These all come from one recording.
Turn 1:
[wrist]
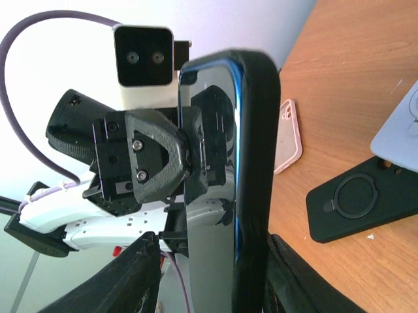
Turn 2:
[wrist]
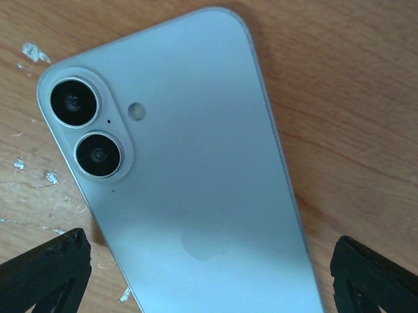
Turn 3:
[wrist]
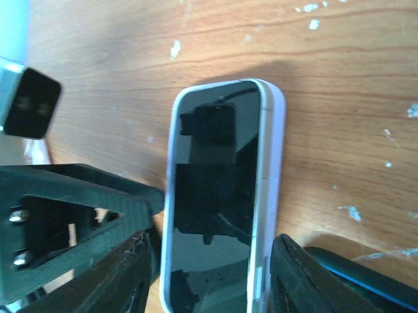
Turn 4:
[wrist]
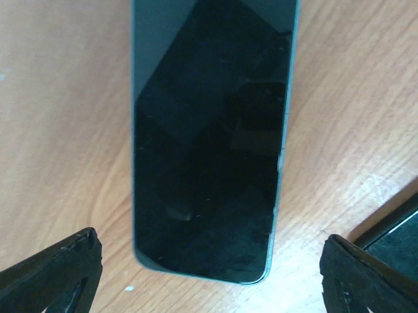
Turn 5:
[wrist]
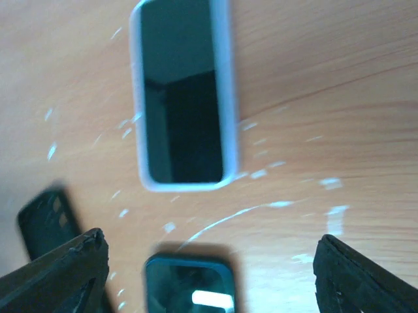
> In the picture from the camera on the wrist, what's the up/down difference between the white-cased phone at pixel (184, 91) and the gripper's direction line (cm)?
Up by 2.8 cm
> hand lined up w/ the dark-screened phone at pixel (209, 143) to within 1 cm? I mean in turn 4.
No
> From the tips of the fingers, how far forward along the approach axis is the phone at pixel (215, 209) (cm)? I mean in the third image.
4.0 cm
